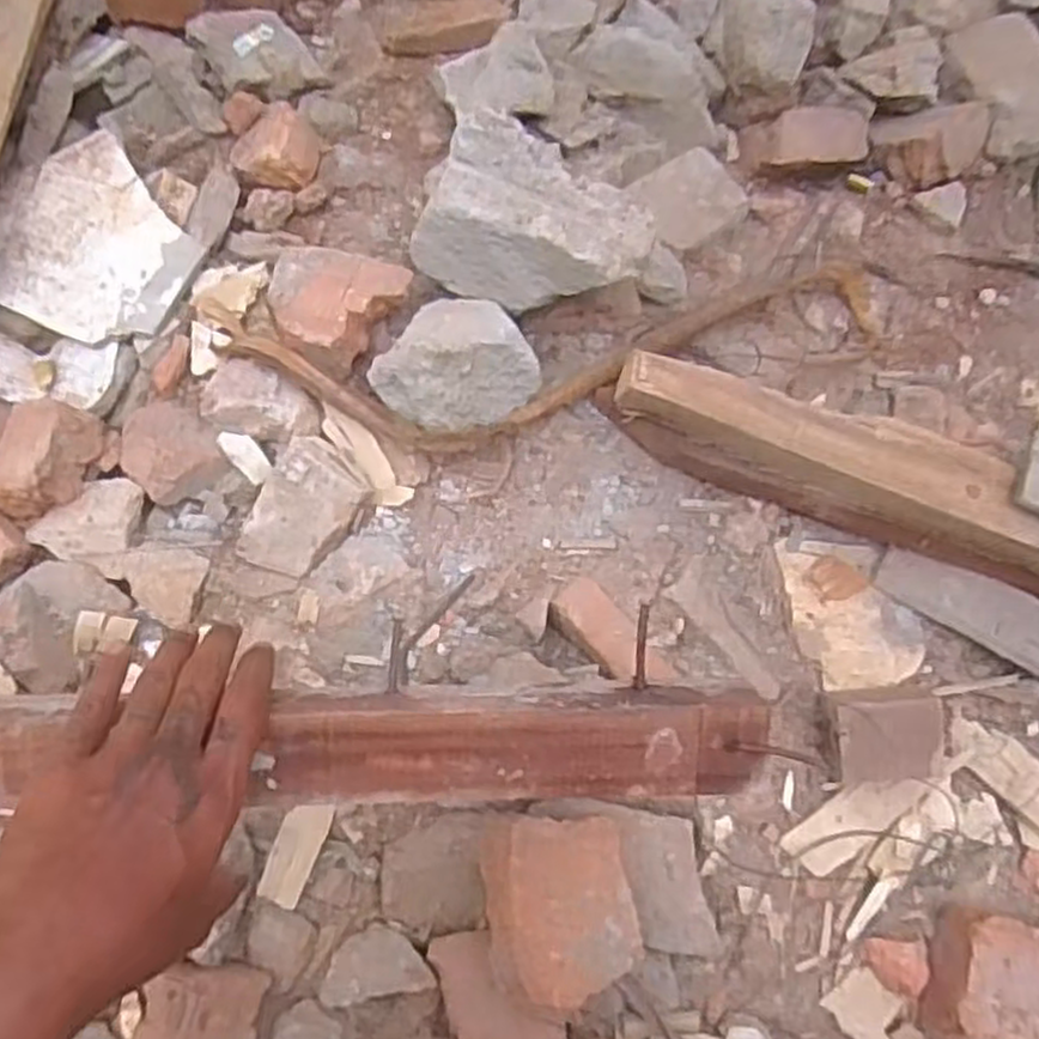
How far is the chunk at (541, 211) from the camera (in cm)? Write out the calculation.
Opposite edges: (450, 142), (639, 270)
True span ≈ 16.0 cm
Span in pixels = √((639 − 450)² + (270 − 142)²) = 228 px
Focal length ≈ 900 px
Depth = focal length × true span / span in pixels = 900 × 16.0 / 228 = 63.2 cm
